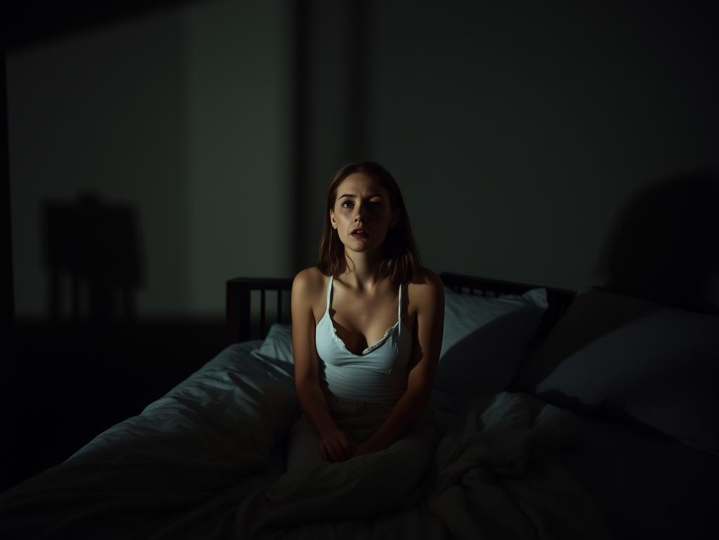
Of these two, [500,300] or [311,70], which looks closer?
[500,300]

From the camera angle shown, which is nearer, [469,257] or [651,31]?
[651,31]

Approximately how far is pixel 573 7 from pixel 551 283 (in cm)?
92

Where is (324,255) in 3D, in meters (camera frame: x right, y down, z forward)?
(-0.08, -0.03, 1.20)

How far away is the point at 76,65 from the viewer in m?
2.10

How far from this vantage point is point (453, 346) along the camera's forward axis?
146 cm

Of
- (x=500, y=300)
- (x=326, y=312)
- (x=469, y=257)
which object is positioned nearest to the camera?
(x=326, y=312)

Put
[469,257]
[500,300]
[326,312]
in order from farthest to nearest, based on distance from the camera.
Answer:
[469,257], [500,300], [326,312]

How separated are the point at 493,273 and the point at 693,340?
77 cm

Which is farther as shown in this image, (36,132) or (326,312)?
(36,132)

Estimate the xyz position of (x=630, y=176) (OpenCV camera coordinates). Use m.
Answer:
(0.87, -0.30, 1.62)

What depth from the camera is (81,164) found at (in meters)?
2.13

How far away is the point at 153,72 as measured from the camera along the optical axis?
209 centimetres

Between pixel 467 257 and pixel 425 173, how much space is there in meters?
0.36

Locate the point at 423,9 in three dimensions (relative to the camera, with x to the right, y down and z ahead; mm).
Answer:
(234, -957, 1867)

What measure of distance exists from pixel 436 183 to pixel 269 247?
75 centimetres

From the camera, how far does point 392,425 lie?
1.02 m

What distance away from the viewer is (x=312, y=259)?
2146 millimetres

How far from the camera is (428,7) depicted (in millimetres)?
1860

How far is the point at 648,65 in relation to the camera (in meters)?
1.57

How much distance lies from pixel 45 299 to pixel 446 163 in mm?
1808

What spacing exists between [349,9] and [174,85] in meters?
0.78

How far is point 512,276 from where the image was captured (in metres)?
1.86
